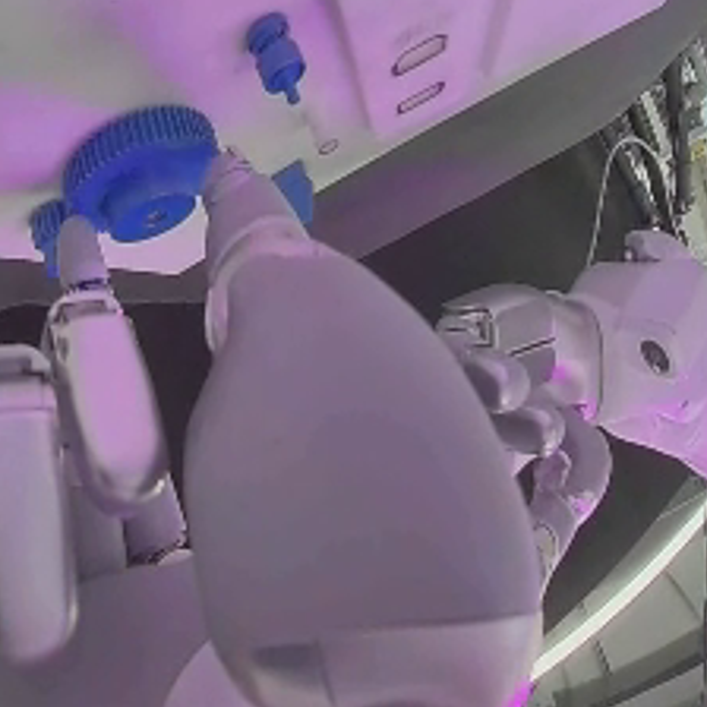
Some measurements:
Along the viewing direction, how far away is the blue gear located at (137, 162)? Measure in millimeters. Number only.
117
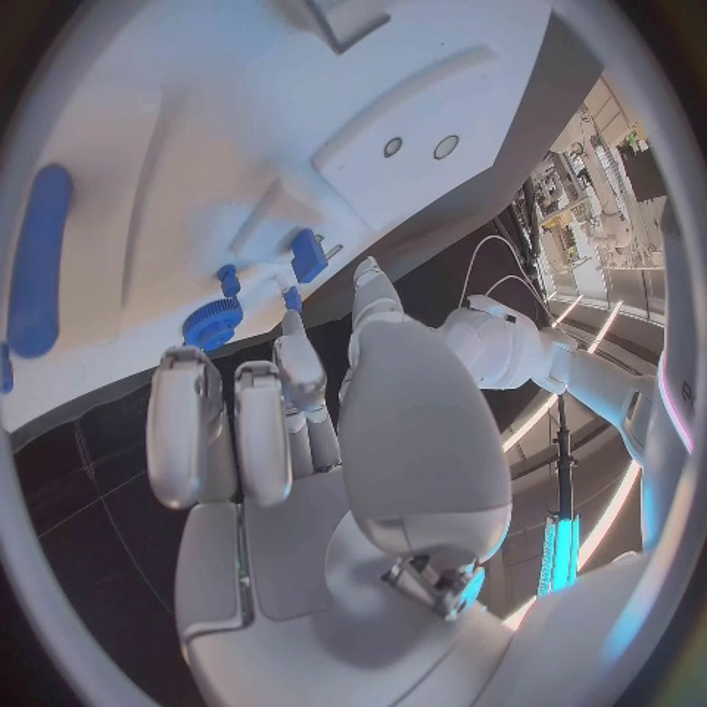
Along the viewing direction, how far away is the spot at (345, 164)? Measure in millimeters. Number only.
90
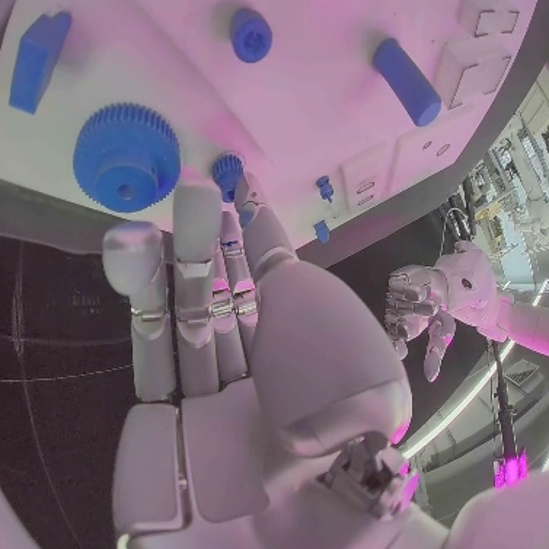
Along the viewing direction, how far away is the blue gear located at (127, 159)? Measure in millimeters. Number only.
70
